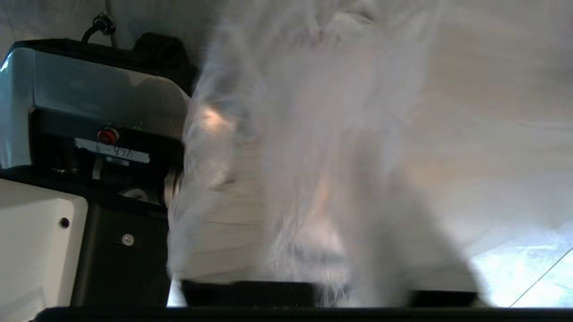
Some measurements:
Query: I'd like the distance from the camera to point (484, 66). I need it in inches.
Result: Point (484, 66) has a depth from the camera of 21.2 inches.
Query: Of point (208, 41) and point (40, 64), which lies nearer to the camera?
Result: Between point (208, 41) and point (40, 64), the one that comes first in depth is point (40, 64).
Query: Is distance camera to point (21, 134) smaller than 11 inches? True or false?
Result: False
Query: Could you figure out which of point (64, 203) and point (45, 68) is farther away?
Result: Of point (64, 203) and point (45, 68), the one with the larger depth is point (45, 68).
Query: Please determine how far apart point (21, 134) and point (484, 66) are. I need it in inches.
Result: Taking depth into account, point (21, 134) and point (484, 66) are 32.8 inches apart.
